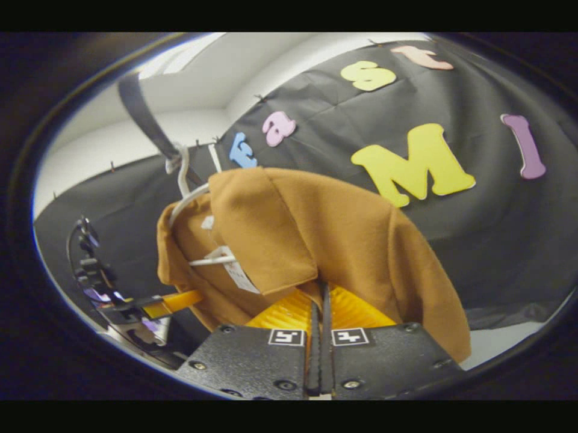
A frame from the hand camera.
Pixel (x=271, y=123) and pixel (x=418, y=330): distance?
A. 150.3 cm
B. 89.3 cm
Answer:
B
Please tell me the depth of pixel (x=271, y=123) as seen from the camera.
A. 73.5 cm
B. 37.4 cm
C. 144.4 cm
Answer:
A
Can you tell if pixel (x=420, y=140) is more than 20 cm away from the camera?
A. Yes
B. No
Answer:
A
whats closer to the camera pixel (x=290, y=118) or pixel (x=418, y=330)
A. pixel (x=418, y=330)
B. pixel (x=290, y=118)
Answer:
A
Am I right that pixel (x=369, y=165) is closer to the camera than pixel (x=294, y=219), or not?
A. No
B. Yes
Answer:
A
Please tell me the depth of pixel (x=429, y=163) as seen from the camera.
A. 25.3 cm
B. 17.1 cm
C. 11.6 cm
D. 37.4 cm
Answer:
D
Pixel (x=429, y=163) is how far from pixel (x=294, y=219)?
A. 49.0 cm
B. 81.1 cm
C. 134.4 cm
Answer:
A
